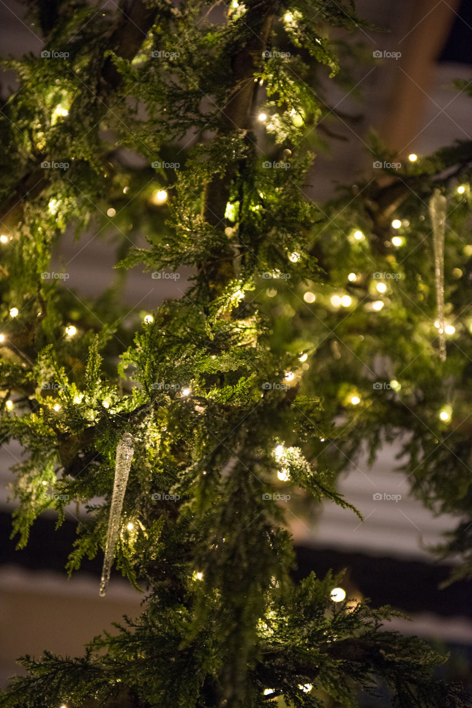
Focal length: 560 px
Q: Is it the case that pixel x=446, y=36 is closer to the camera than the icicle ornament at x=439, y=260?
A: No
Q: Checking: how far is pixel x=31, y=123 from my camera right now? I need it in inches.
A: Roughly 15.7 inches.
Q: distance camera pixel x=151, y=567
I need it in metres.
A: I'd say 0.321 metres.
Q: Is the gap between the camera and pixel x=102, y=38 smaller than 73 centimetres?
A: Yes
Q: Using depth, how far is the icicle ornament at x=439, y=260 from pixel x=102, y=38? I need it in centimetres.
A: approx 29.4 centimetres
